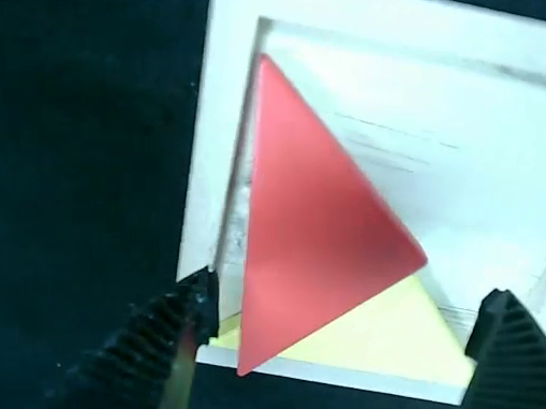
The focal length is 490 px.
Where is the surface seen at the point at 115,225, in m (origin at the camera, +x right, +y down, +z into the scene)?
(-0.050, 0.007, 0.153)

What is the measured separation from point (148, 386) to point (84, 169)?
0.256ft

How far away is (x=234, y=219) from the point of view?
15.4cm

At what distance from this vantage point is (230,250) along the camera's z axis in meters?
0.160

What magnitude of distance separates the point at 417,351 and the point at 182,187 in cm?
10.6

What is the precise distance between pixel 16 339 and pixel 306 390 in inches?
4.42

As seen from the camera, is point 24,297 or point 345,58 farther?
point 24,297

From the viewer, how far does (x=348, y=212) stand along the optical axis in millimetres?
143

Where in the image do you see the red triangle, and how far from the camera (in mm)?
(314,237), 147 mm

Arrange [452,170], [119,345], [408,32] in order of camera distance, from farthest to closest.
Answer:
1. [452,170]
2. [408,32]
3. [119,345]

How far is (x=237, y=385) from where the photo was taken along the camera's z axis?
19.1 centimetres

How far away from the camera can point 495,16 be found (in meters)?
0.121

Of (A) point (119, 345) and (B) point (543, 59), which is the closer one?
(A) point (119, 345)

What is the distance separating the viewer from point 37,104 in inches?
5.25

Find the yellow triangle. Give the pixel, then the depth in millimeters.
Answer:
[379,338], 177 millimeters

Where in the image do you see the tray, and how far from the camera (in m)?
[230, 97], 0.132 m

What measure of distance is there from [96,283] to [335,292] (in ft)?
0.266

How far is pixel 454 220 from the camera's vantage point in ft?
0.499

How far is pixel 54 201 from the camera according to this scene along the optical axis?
14.8 cm

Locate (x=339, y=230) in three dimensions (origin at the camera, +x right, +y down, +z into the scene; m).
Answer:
(0.020, 0.008, 0.146)
